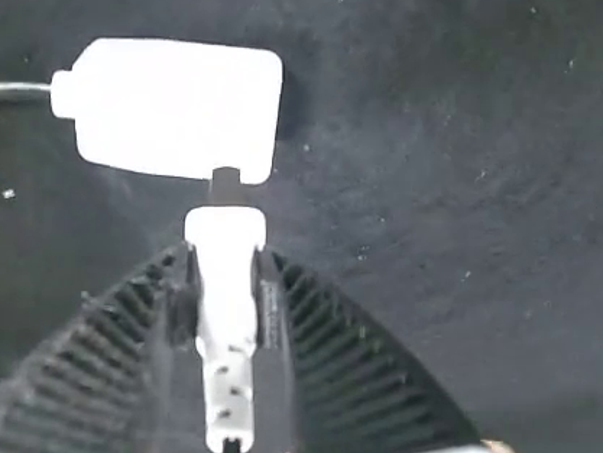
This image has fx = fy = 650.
1. For this image, determine the depth of point [376, 138].
A: 98 millimeters B: 180 millimeters C: 604 millimeters D: 329 millimeters
B: 180 millimeters
2. For this image, determine the depth of point [62, 217].
A: 193 millimeters B: 137 millimeters
A: 193 millimeters
3. For this image, determine the depth of point [77, 392].
A: 40 millimeters B: 178 millimeters C: 85 millimeters D: 19 millimeters
C: 85 millimeters
4. For this image, determine the depth of point [475, 183].
A: 1312 millimeters B: 360 millimeters C: 188 millimeters D: 687 millimeters
C: 188 millimeters
5. For this image, determine the depth of point [88, 207].
A: 192 millimeters B: 418 millimeters
A: 192 millimeters
6. For this image, determine the depth of point [515, 47].
A: 68 millimeters B: 106 millimeters C: 165 millimeters
C: 165 millimeters
7. Is the separation between point [399, 311] and the camera under 400 millimeters?
A: Yes B: No
A: Yes
